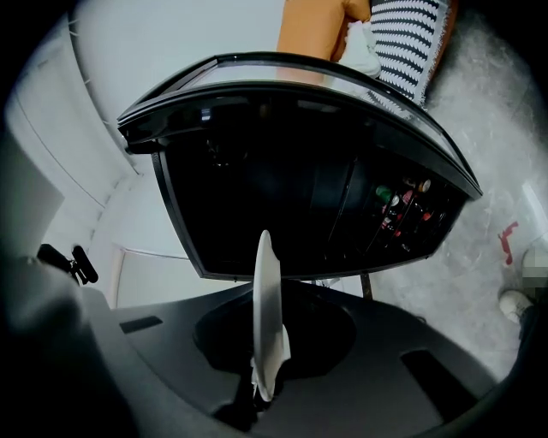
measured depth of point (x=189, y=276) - 38.6 inches
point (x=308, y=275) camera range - 13.1 inches
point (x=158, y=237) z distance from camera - 33.9 inches
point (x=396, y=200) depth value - 17.4 inches
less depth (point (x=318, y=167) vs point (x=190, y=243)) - Point (x=190, y=243)
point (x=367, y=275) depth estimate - 36.5 inches
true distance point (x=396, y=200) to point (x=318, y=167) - 14.7 inches
